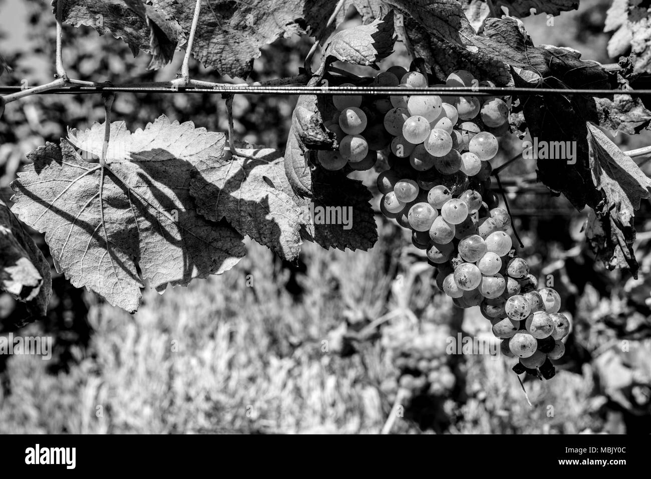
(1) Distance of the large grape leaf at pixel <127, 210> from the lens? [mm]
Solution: 440
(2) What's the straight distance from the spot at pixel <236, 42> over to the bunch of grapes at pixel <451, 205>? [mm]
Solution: 149
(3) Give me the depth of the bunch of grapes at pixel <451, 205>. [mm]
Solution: 412
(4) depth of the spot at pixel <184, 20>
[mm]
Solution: 446
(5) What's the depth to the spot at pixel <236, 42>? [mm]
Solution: 453
